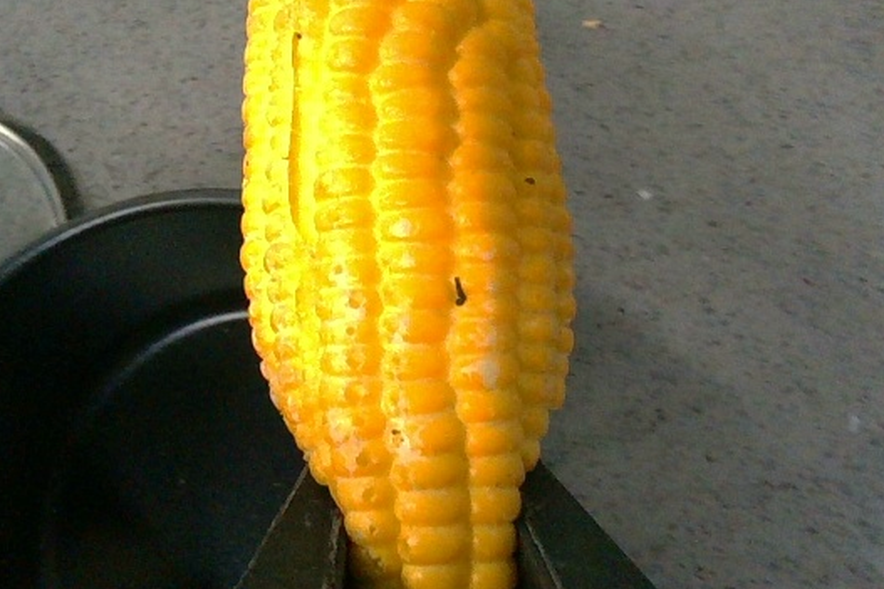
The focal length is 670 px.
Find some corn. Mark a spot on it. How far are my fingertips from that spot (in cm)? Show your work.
Where the fingertips would meet: pixel (415, 439), depth ≈ 10.0 cm
Corn: pixel (405, 257), depth ≈ 7.6 cm
Forward = object depth - fingertip depth = 7.6 - 10.0 = -2.4 cm
Right of the fingertips ≈ -0.3 cm
Down from the fingertips ≈ -2.6 cm
Straight-line distance = √(forward² + right² + down²) = √((-2.4)² + (-0.3)² + (-2.6)²) = 3.6 cm
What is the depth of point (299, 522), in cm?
7.5
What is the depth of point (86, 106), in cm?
29.3
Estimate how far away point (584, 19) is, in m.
0.28
